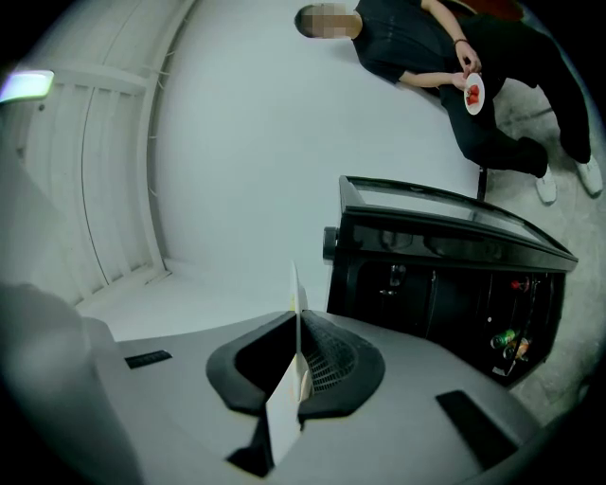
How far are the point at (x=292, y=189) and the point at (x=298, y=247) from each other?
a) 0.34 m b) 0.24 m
a
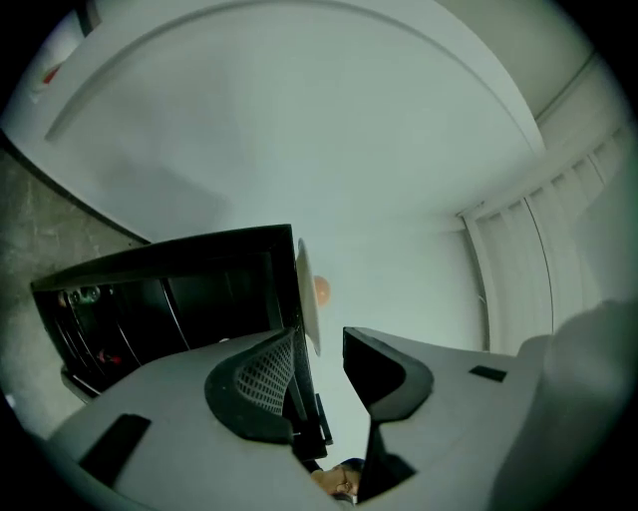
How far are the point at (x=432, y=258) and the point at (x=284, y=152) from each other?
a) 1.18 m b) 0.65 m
a
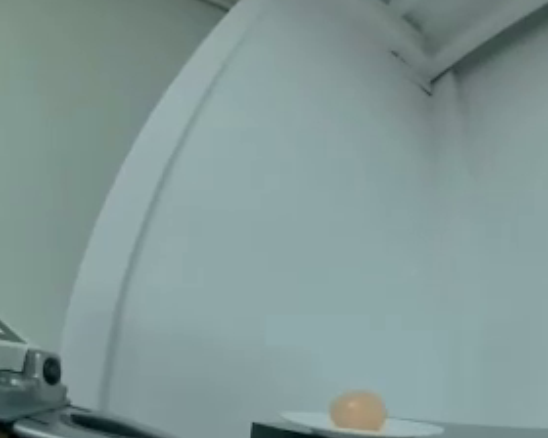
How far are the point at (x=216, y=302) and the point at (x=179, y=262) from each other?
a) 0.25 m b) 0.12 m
b
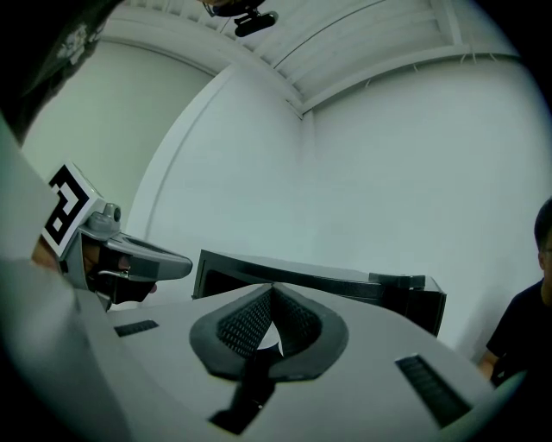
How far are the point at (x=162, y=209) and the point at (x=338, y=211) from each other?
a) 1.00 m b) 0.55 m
a
